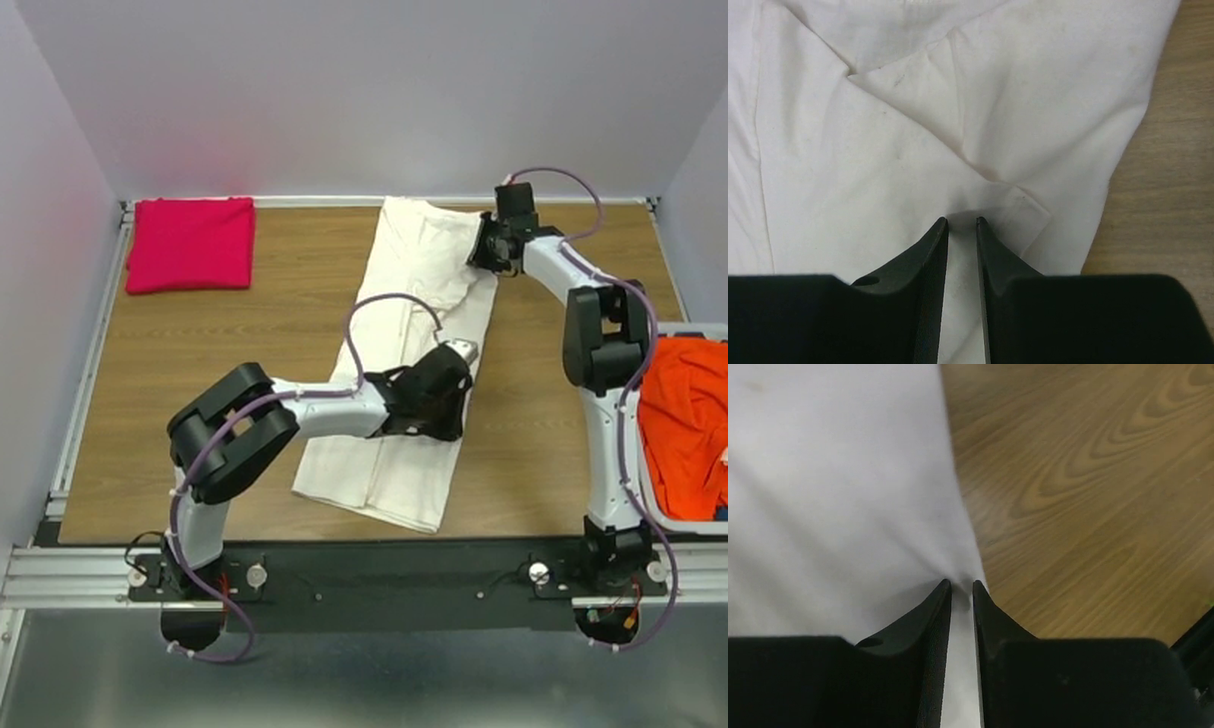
1. For this image, is the white cloth located at (841, 501) less than 26 centimeters away from the camera?
Yes.
2. Work out which of the spot at pixel (948, 448) and the spot at pixel (1026, 506) is closer to the camera.
spot at pixel (948, 448)
3. Check whether the distance from the camera to the spot at pixel (739, 492) exceeds 8 centimeters.
Yes.
